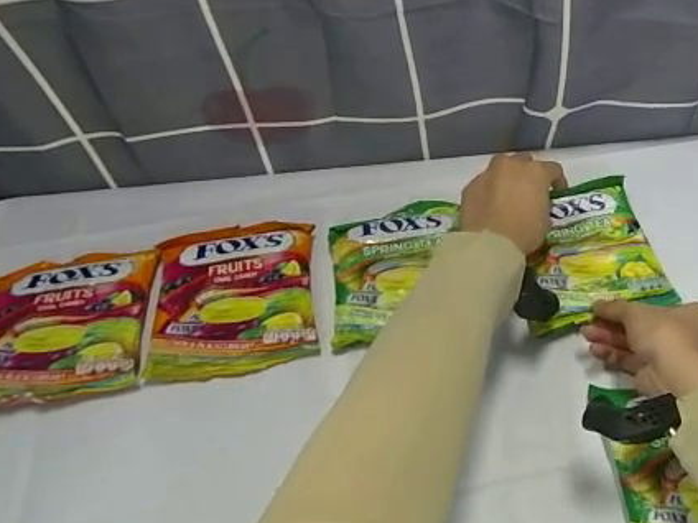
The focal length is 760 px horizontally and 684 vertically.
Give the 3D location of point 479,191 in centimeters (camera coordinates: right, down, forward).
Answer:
(10.5, -6.4, 63.0)

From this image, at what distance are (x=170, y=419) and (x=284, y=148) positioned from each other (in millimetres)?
302

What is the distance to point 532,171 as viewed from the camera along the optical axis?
0.623 m

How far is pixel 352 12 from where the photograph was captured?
640 mm

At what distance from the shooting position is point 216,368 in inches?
26.37

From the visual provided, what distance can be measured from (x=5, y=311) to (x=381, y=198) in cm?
32.5

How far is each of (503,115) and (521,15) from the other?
13.8 centimetres

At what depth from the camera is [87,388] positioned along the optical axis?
676 mm

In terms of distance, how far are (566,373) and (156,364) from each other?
0.325 meters

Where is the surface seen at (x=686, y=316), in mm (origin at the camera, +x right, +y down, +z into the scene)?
(240, 48, 520)

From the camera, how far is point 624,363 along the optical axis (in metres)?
0.602

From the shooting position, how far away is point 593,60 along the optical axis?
0.652m

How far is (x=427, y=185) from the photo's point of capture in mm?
795

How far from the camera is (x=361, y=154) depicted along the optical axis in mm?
807

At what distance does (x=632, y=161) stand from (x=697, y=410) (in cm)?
38.7

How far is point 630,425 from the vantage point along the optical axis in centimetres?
46.3

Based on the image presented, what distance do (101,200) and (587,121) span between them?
51.2cm

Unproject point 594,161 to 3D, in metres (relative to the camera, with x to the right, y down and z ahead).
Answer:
(0.253, -0.116, 0.772)
